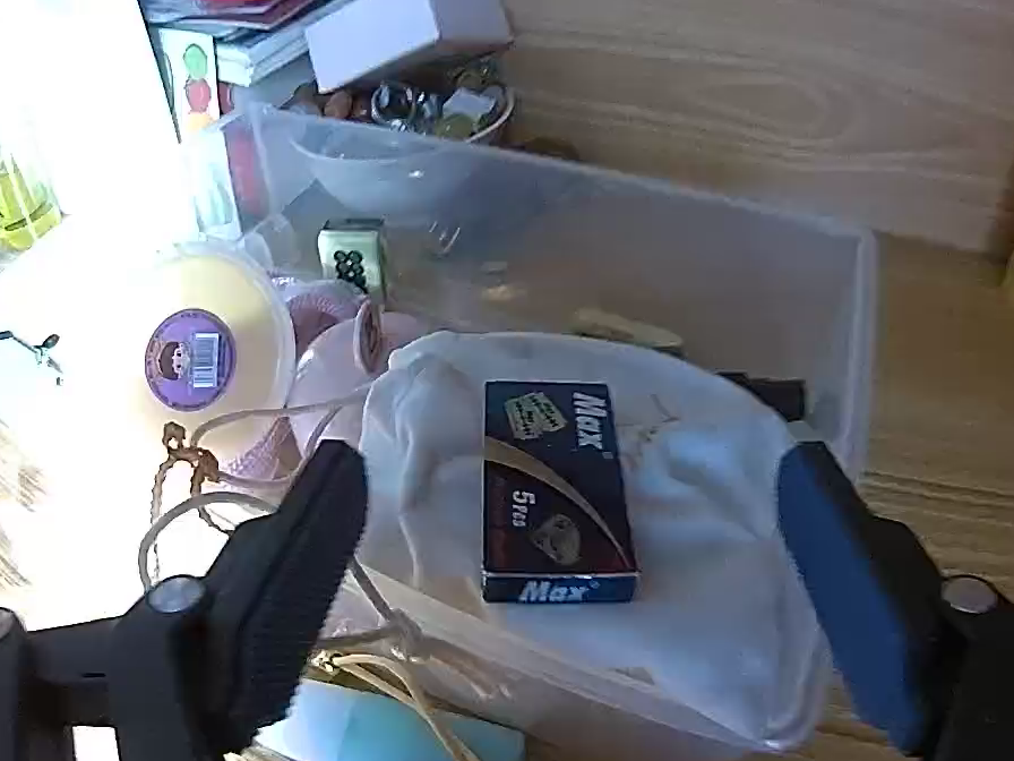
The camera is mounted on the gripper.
1. If this image were mirrored left-to-right, would the white drawstring pouch then be to the left or right of the pale blue block at pixel (x=400, y=750)?
left
2. Reading the image from right to left, which do you come to first, the pale blue block at pixel (x=400, y=750) or the white drawstring pouch?
the white drawstring pouch
3. Which is nearer to bumping into the bottom border of the picture: the white drawstring pouch or the pale blue block at pixel (x=400, y=750)?
the pale blue block
